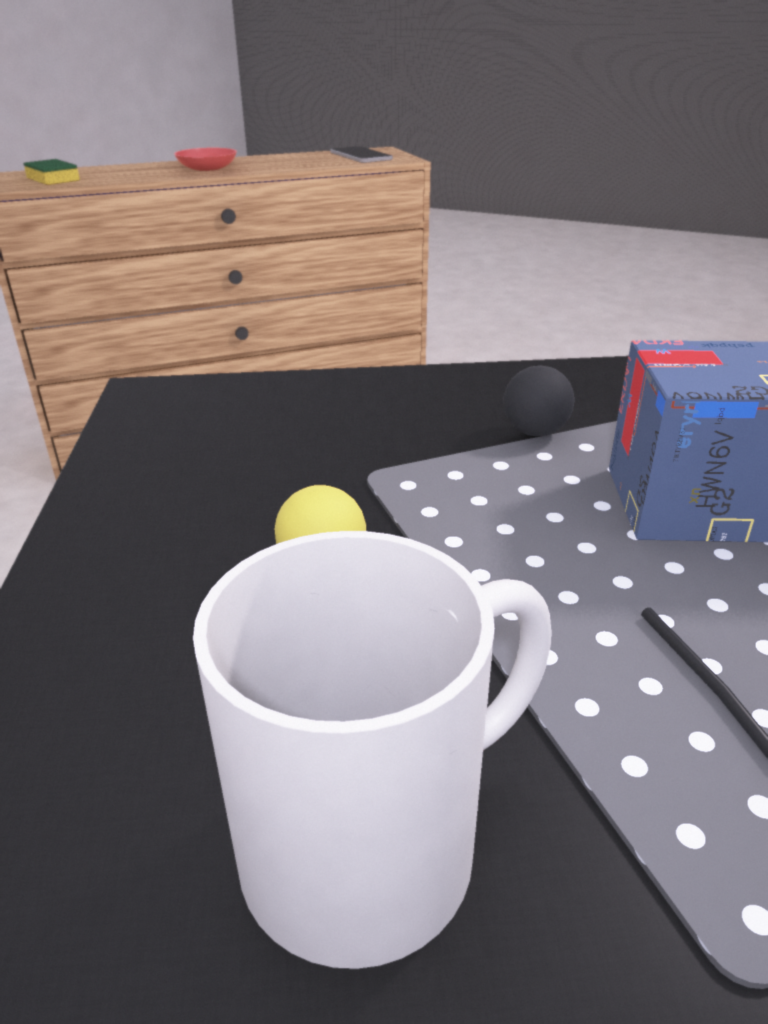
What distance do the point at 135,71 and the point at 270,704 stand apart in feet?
12.379

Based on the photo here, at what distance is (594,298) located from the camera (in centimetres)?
263.8

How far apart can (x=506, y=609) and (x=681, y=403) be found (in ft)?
0.565

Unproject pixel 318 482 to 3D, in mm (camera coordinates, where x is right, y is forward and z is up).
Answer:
(-38, 440, 17)

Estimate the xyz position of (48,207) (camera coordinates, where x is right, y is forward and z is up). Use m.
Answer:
(-0.589, 1.348, 0.535)

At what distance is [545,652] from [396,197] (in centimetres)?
146.9

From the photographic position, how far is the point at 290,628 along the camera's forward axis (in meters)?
0.236

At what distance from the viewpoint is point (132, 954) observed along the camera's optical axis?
0.221 metres

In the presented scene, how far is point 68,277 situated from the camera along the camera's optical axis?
141.8cm

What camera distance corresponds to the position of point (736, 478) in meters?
0.363

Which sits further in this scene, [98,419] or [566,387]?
[98,419]

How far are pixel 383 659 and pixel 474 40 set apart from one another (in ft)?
12.488

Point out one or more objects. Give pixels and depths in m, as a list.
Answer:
- mug (368, 792): 0.175 m

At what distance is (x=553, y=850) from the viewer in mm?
247

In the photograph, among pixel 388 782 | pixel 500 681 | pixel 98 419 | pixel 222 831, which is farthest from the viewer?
pixel 98 419

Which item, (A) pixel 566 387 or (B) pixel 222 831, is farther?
(A) pixel 566 387

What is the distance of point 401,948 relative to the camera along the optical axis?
0.217 metres

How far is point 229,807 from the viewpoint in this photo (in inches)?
8.08
